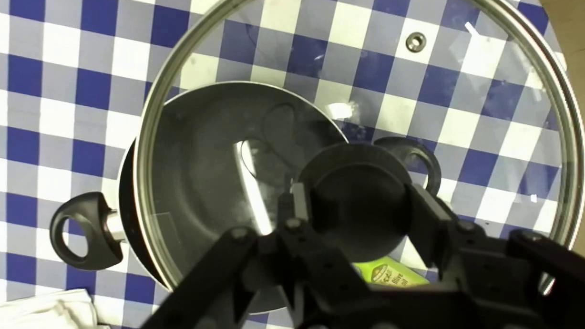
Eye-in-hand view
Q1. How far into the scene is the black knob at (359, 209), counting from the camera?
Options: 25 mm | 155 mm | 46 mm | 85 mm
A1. 155 mm

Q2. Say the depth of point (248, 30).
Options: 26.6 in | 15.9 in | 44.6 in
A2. 15.9 in

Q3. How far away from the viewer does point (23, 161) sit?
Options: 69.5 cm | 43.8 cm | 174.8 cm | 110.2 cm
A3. 43.8 cm

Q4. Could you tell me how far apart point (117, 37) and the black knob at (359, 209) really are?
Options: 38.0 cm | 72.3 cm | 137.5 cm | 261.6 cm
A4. 38.0 cm

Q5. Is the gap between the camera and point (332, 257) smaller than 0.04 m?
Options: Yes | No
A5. No

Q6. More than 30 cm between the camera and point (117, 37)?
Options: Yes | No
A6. Yes

